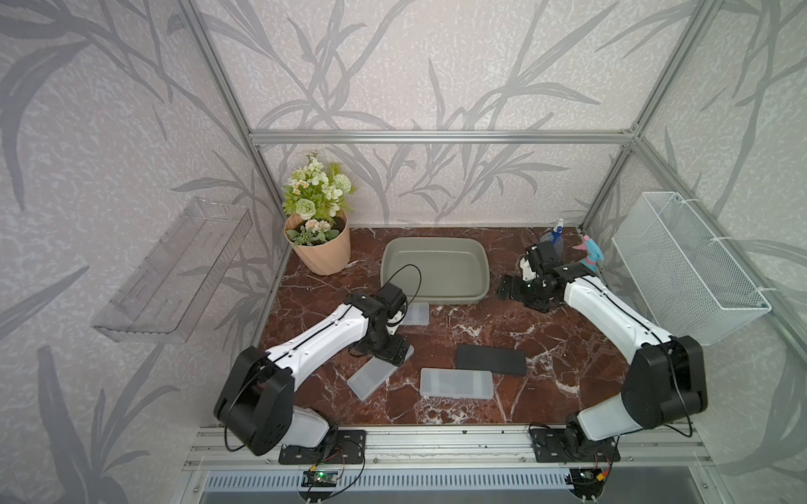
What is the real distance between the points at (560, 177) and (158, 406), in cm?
129.8
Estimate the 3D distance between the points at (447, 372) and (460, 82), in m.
0.81
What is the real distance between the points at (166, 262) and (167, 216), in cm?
10.3
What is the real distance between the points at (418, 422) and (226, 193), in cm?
82.8
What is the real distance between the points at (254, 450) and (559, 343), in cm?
81.4
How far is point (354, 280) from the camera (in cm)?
107.2
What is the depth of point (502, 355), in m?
0.90
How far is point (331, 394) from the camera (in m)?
0.83
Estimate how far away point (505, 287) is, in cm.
80.5
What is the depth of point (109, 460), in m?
0.56
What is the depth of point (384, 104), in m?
0.91
